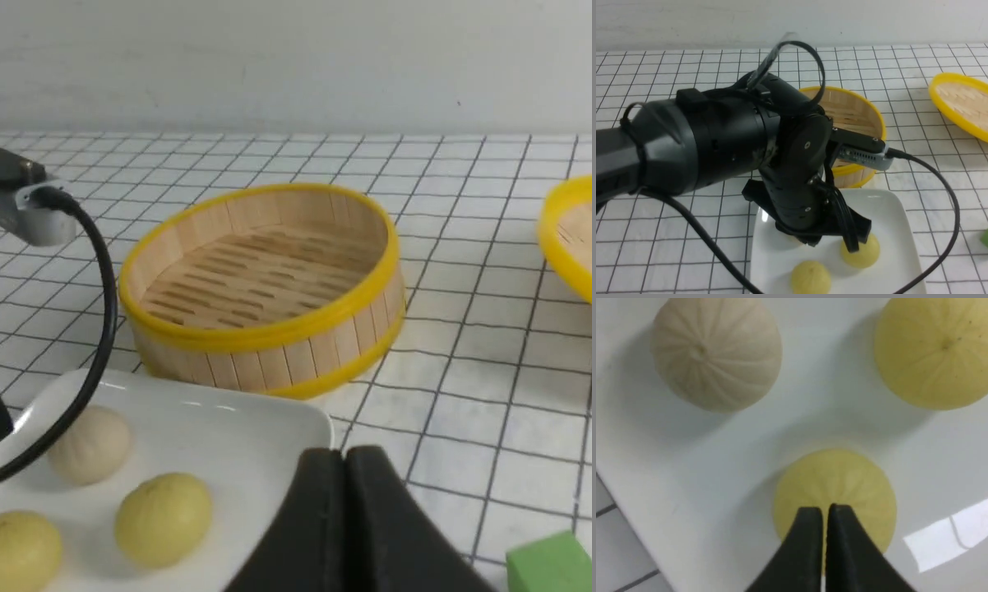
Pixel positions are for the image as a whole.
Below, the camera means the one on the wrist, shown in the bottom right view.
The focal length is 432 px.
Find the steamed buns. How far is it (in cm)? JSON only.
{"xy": [716, 347], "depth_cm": 15.1}
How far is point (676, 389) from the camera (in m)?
0.157
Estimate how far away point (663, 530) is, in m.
0.203
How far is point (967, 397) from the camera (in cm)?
16.5
